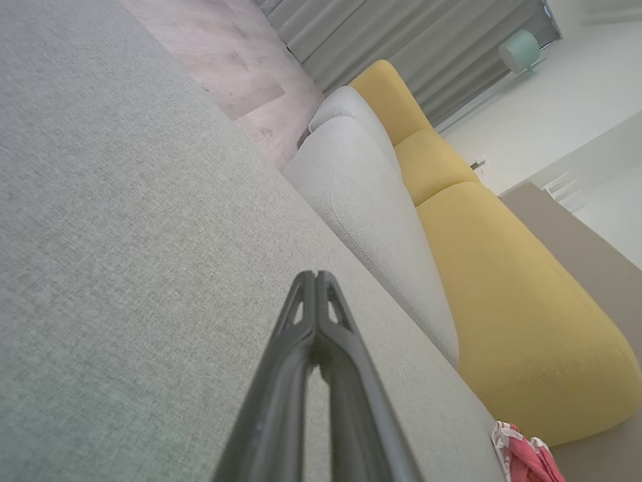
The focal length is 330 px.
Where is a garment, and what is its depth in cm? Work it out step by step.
Location: (524, 458)
Endpoints: (503, 463), (545, 445)
Apparent size = √((545 − 503)² + (463 − 445)²) = 46 px
Physical size ≈ 6.6 cm
Distance = focal length × physical size / apparent size = 330 × 6.6 / 46 = 47.3 cm
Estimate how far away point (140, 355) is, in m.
0.145
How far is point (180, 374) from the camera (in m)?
0.154
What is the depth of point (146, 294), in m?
0.160
